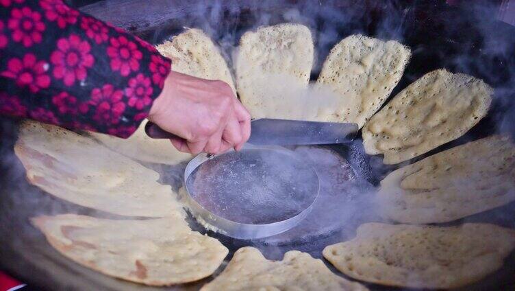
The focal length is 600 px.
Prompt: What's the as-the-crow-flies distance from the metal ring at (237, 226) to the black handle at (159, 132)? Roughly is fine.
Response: 13 cm.

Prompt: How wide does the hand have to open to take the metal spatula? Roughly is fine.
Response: 3 cm.

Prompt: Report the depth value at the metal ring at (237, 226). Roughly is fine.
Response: 65 cm.

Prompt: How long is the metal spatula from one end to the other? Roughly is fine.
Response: 27 cm.

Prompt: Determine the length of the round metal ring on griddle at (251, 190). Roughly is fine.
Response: 16 cm.

